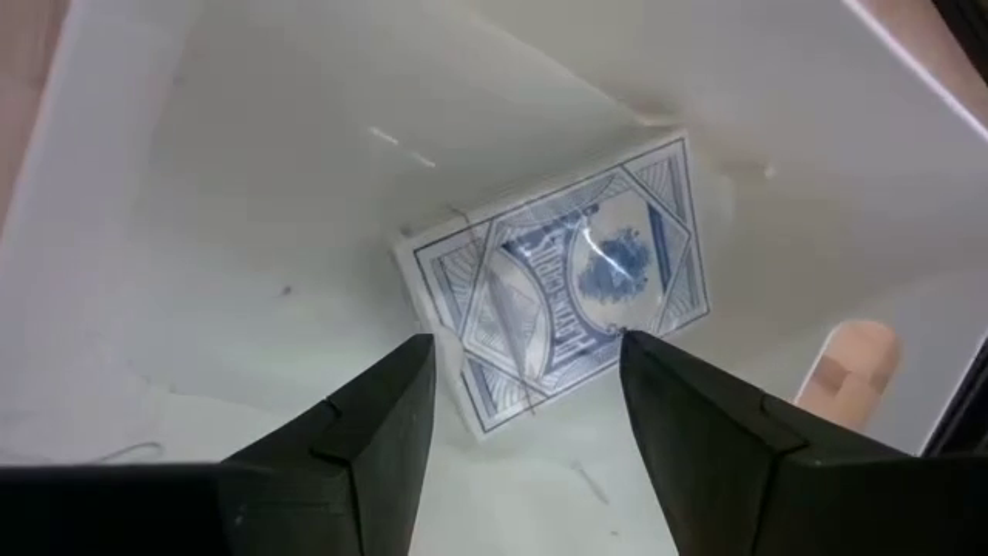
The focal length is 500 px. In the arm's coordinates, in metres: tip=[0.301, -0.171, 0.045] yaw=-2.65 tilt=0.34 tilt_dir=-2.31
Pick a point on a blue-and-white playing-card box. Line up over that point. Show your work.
Blue-and-white playing-card box: at (564, 267)
Going straight down, the gripper lands at: (488, 311)
Gap right in the picture ≈ 0.025 m
Gap up in the picture ≈ 0.010 m
Picture right, in the arm's axes = (cos(yaw), sin(yaw)) = (cos(-2.65), sin(-2.65)) = (-0.882, -0.472)
Picture up, in the arm's axes = (-sin(yaw), cos(yaw)) = (0.472, -0.882)
Move = gap right · picture right + gap up · picture up = 0.025 · (-0.882, -0.472) + 0.010 · (0.472, -0.882) = (-0.017, -0.021) m
New position = tip + move = (0.301, -0.171) + (-0.017, -0.021) = (0.284, -0.192) m
Distance to move = √((-0.017)² + (-0.021)²) = 0.027 m
Lined up to begin with (within 0.02 m)? 0.027 ≥ 0.02, so no
